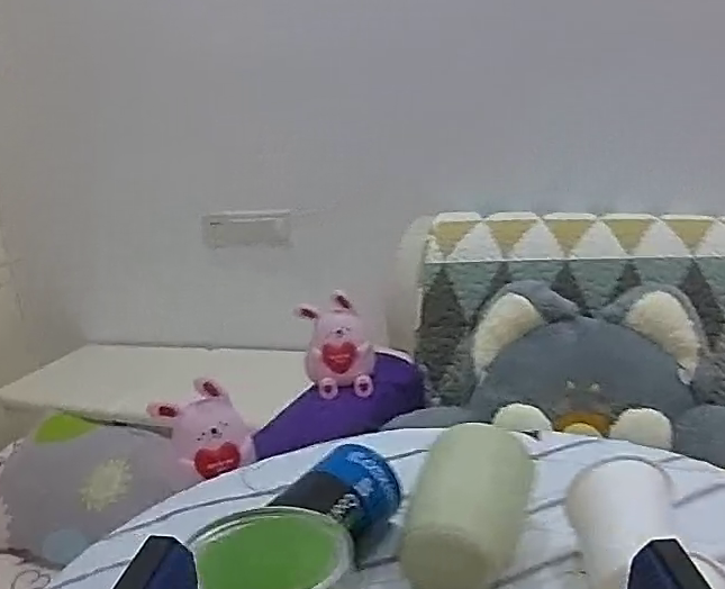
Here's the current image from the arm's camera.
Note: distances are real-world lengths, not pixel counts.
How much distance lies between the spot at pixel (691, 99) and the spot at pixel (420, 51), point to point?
around 20 inches
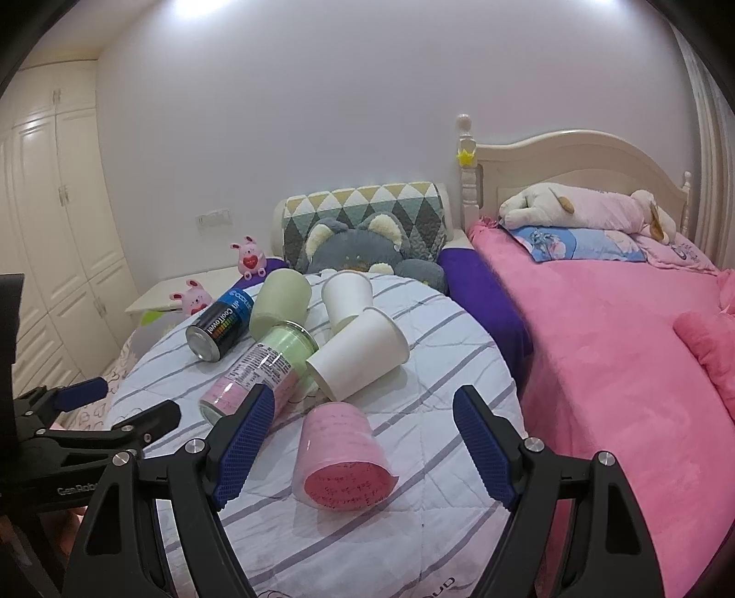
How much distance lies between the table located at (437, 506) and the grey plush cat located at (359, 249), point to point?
around 35 inches
